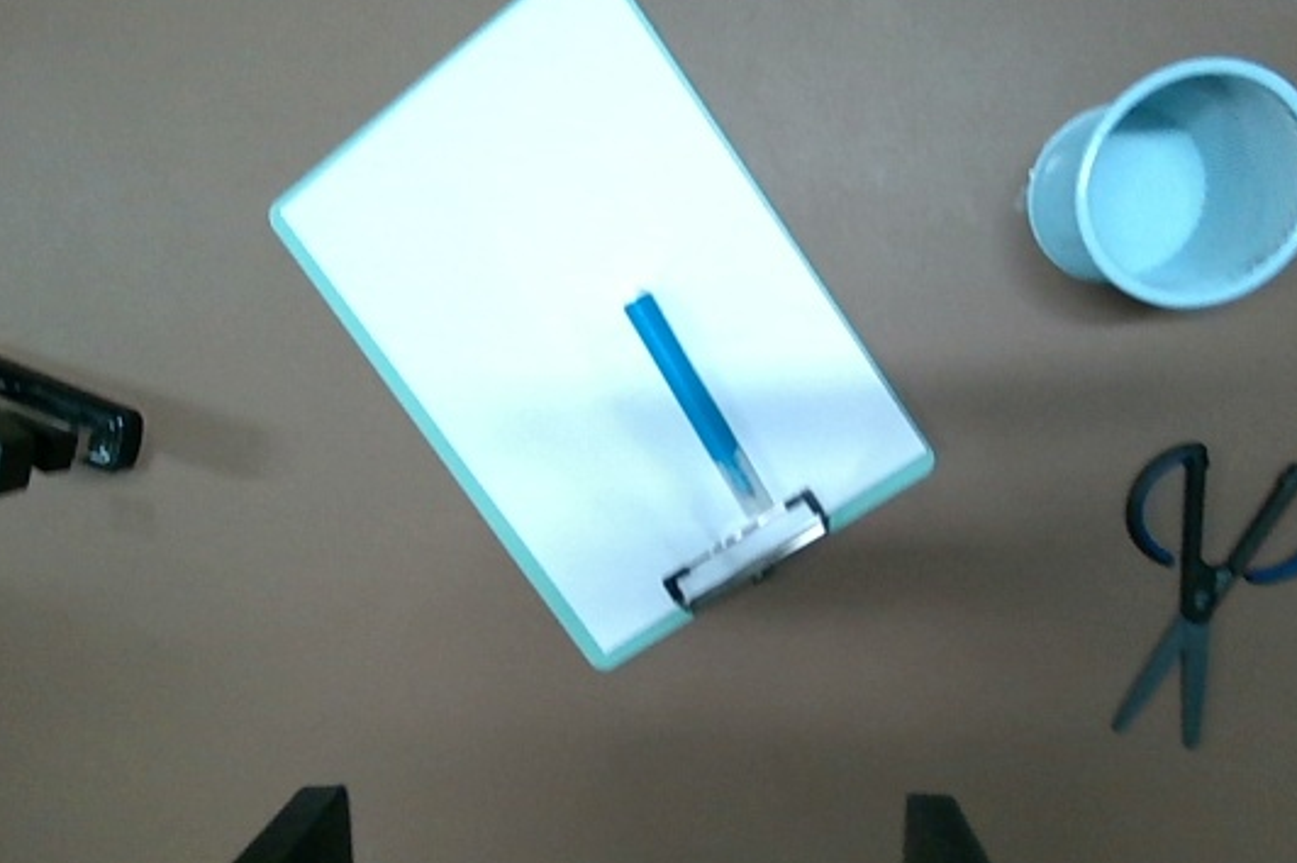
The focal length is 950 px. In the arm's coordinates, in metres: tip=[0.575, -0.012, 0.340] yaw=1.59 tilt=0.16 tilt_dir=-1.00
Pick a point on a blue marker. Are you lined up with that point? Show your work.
Blue marker: pixel (717, 435)
Going straight down, the gripper lands at: (757, 460)
Gap right in the picture ≈ -0.020 m
Gap up in the picture ≈ 0.015 m
Picture right, in the arm's axes = (cos(yaw), sin(yaw)) = (cos(1.59), sin(1.59)) = (-0.019, 1.000)
Picture up, in the arm's axes = (-sin(yaw), cos(yaw)) = (-1.000, -0.019)
Move = gap right × picture right + gap up × picture up = -0.020 × (-0.019, 1.000) + 0.015 × (-1.000, -0.019) = (-0.015, -0.020) m
Goal = tip + move = (0.575, -0.012) + (-0.015, -0.020) = (0.560, -0.032) m
Distance to move = √((-0.015)² + (-0.020)²) = 0.025 m
Lined up (within 0.02 m)? 0.025 ≥ 0.02, so no
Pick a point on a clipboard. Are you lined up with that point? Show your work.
Clipboard: pixel (549, 179)
Going straight down, the gripper lands at: (757, 460)
Gap right in the picture ≈ -0.105 m
Gap up in the picture ≈ 0.144 m
Picture right, in the arm's axes = (cos(yaw), sin(yaw)) = (cos(1.59), sin(1.59)) = (-0.019, 1.000)
Picture up, in the arm's axes = (-sin(yaw), cos(yaw)) = (-1.000, -0.019)
Move = gap right × picture right + gap up × picture up = -0.105 × (-0.019, 1.000) + 0.144 × (-1.000, -0.019) = (-0.142, -0.108) m
Goal = tip + move = (0.575, -0.012) + (-0.142, -0.108) = (0.433, -0.120) m
Distance to move = √((-0.142)² + (-0.108)²) = 0.178 m
Lined up (within 0.02 m)? 0.178 ≥ 0.02, so no
